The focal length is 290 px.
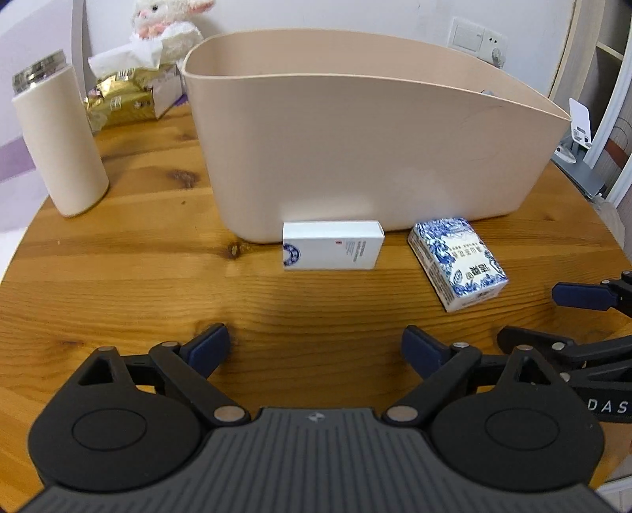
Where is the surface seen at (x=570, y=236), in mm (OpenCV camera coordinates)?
(283, -25, 242)

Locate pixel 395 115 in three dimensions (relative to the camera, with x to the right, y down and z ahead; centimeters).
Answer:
(3.6, -6.7, 12.3)

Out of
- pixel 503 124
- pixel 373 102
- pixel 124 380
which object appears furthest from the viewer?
pixel 503 124

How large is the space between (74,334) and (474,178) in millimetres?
289

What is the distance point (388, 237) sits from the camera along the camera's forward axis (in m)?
0.212

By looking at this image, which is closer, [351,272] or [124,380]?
[124,380]

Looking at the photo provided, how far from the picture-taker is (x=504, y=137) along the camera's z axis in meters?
0.145

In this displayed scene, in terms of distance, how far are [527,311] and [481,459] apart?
185 millimetres

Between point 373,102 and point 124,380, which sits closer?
point 124,380

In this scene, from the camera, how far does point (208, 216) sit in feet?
0.710

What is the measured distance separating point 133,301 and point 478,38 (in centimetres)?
78.1

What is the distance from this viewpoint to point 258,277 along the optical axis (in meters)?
0.184

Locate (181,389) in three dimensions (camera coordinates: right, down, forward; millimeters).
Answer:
(-37, 35, 68)

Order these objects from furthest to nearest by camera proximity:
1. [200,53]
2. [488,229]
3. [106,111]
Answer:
[106,111]
[488,229]
[200,53]

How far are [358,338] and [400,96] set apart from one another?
128 millimetres

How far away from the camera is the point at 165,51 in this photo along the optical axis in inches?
12.76

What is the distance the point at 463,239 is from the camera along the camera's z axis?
0.187 meters

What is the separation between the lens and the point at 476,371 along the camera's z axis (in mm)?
84

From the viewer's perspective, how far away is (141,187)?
0.780 feet

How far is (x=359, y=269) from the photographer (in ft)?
0.632

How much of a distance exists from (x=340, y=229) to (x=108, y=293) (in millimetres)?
163

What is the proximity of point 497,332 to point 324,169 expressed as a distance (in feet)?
0.496

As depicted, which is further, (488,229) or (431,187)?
(488,229)
